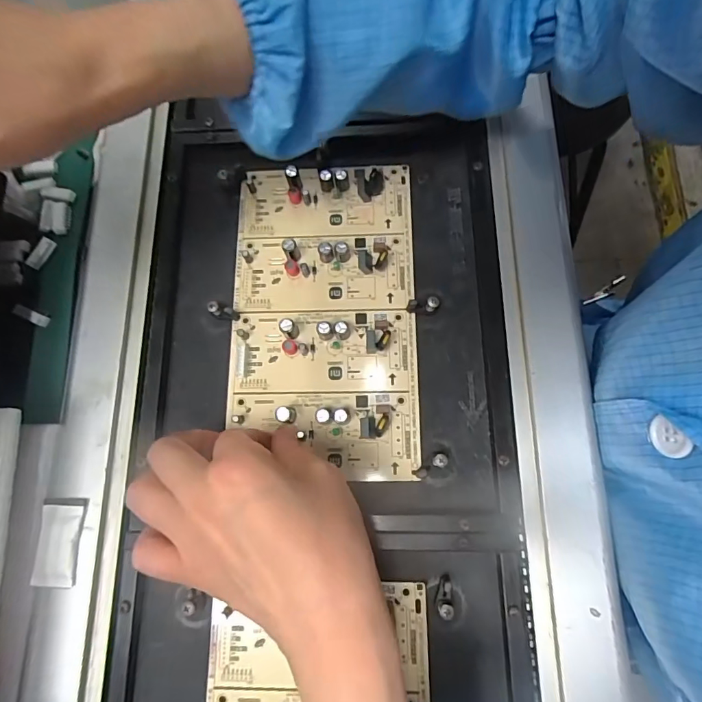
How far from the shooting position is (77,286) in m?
0.32

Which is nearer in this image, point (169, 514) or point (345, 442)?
point (169, 514)

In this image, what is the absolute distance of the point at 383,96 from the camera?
235 millimetres

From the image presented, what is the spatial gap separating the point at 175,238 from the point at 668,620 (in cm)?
36.5

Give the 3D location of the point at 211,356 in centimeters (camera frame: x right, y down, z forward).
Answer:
(-9.6, 0.4, 30.3)

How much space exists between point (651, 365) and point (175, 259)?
30.6cm

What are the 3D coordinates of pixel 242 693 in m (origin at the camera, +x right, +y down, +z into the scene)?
(-0.062, 0.197, 0.254)

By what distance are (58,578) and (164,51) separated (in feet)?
0.94

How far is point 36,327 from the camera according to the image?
30.3cm

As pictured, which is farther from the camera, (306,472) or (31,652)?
(31,652)

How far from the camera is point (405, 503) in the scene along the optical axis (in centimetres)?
27.1

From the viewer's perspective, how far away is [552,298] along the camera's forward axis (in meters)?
0.32

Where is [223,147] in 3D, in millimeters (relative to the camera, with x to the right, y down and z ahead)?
(-98, -156, 338)

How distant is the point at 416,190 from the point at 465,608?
0.913ft

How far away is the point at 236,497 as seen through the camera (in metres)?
0.19

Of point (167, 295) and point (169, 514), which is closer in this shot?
point (169, 514)

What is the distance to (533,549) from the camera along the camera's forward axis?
0.856 feet

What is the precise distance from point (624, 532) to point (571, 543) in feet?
0.09

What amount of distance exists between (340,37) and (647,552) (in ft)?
0.96

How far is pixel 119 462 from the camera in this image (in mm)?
284

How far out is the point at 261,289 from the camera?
0.31 metres
